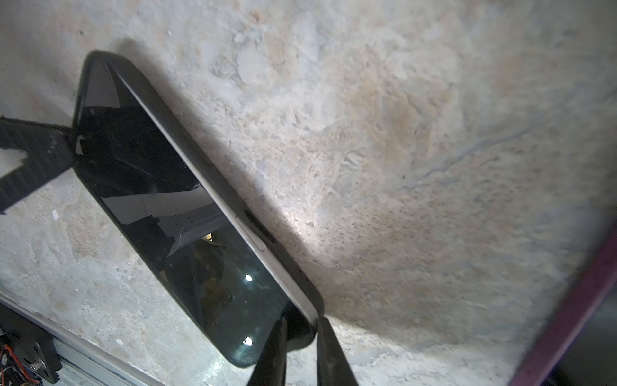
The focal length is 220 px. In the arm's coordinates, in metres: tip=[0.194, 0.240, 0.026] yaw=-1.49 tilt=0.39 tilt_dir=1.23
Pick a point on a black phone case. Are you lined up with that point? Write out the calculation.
Black phone case: at (218, 185)
Where the gripper would land: (295, 331)
Gap right in the picture ~ -0.036 m
Gap up in the picture ~ 0.057 m
Picture right, in the arm's axes = (cos(yaw), sin(yaw)) = (cos(-1.49), sin(-1.49)) = (0.081, -0.997)
Picture up, in the arm's axes = (-sin(yaw), cos(yaw)) = (0.997, 0.081)
Move = gap right * picture right + gap up * picture up = -0.036 * (0.081, -0.997) + 0.057 * (0.997, 0.081) = (0.054, 0.041) m
Goal = tip + move = (0.194, 0.240) + (0.054, 0.041) = (0.248, 0.281) m
Length of the move = sqrt(0.054**2 + 0.041**2) = 0.068 m
Lined up (within 0.02 m)? 0.068 >= 0.02, so no
